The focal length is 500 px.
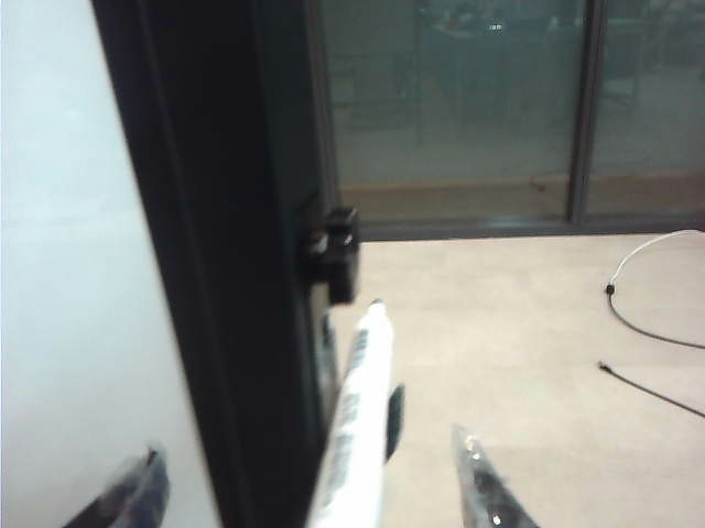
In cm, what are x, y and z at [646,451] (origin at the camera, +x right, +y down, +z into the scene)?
(68.5, 45.2, 120.0)

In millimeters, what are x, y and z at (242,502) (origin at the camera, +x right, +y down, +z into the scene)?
(-33, 68, 142)

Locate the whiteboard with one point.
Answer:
[54,276]

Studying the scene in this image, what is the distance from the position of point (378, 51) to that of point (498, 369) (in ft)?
3.878

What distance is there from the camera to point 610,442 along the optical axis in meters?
1.231

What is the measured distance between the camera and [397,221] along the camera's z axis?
211.5 centimetres

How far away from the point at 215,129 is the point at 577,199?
7.255 feet

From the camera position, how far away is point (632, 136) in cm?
200.7

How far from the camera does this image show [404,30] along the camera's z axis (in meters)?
1.786

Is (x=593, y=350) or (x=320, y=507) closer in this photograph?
(x=320, y=507)

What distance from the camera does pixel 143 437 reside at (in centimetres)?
14.5

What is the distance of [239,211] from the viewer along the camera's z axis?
3.94 inches

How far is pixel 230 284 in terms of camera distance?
0.108 metres

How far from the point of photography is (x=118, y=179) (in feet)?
0.371

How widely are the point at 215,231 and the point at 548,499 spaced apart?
120.8 centimetres

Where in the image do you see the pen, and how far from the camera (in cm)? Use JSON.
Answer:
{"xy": [359, 419], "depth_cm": 13.7}

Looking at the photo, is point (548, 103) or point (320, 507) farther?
point (548, 103)

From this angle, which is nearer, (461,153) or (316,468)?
(316,468)

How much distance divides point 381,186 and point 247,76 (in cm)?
198.6
